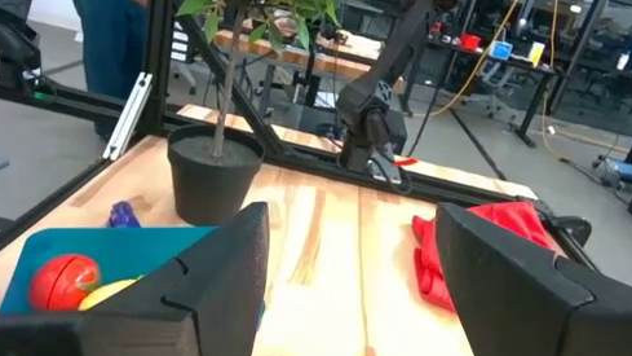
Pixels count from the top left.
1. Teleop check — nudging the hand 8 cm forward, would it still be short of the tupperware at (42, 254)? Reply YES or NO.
YES.
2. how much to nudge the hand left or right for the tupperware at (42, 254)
25.2 cm to the left.
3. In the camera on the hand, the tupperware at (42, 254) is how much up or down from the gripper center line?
15.6 cm down.
